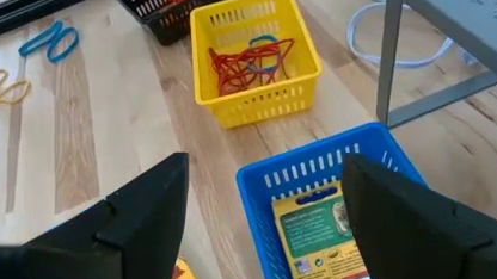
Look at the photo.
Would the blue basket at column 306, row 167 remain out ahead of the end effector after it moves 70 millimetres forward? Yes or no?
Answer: Yes.
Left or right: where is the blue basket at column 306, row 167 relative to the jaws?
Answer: Right.
